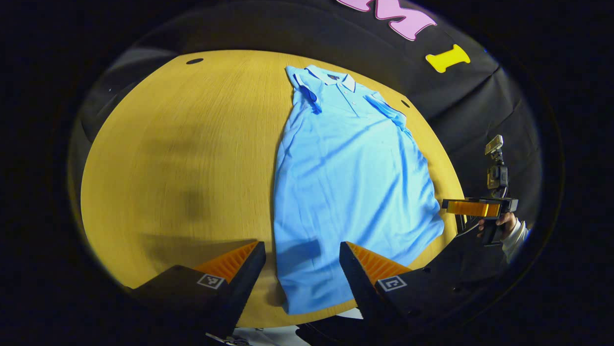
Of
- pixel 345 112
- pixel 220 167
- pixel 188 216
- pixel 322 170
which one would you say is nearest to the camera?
pixel 188 216

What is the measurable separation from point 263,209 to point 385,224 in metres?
0.168

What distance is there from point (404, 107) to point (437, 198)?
470 millimetres

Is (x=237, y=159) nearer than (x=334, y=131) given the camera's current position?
Yes

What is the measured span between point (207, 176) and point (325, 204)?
0.144 meters

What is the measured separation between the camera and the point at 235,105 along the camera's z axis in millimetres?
221

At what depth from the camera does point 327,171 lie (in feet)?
0.694

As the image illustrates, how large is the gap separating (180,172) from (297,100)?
233 millimetres

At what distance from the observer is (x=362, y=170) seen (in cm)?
23.5

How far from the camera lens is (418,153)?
0.339 m

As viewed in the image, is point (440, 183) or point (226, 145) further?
point (440, 183)

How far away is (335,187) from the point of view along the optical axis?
8.02 inches

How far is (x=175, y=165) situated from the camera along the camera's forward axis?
0.145 meters

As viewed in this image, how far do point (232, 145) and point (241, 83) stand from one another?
0.184 metres

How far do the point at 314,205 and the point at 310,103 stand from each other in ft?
0.671

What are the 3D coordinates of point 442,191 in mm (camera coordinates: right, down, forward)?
(390, 59, 329)

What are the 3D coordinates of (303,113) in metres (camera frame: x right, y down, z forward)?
(-0.006, -0.112, 0.249)

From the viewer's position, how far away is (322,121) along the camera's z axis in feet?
0.862

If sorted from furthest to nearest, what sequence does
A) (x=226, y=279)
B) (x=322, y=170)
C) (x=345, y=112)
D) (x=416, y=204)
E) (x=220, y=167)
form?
(x=345, y=112) → (x=416, y=204) → (x=322, y=170) → (x=220, y=167) → (x=226, y=279)

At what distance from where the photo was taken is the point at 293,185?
0.608 ft

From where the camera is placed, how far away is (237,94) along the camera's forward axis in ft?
0.771

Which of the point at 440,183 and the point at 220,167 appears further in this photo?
the point at 440,183

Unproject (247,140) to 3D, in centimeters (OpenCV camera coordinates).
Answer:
(-7.9, -4.9, 19.6)
